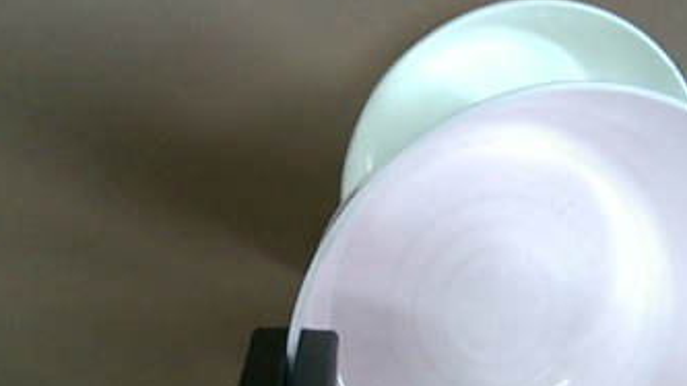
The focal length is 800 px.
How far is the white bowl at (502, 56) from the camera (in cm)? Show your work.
True span ≈ 10.6 cm
Edge pixels: (359, 118), (648, 39)
Span in pixels = √((648 - 359)² + (118 - 39)²) = 300 px
Distance = focal length × true span / span in pixels = 800 × 10.6 / 300 = 28.3 cm
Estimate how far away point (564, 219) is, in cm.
20.5
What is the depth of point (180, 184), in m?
0.280
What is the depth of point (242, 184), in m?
0.283
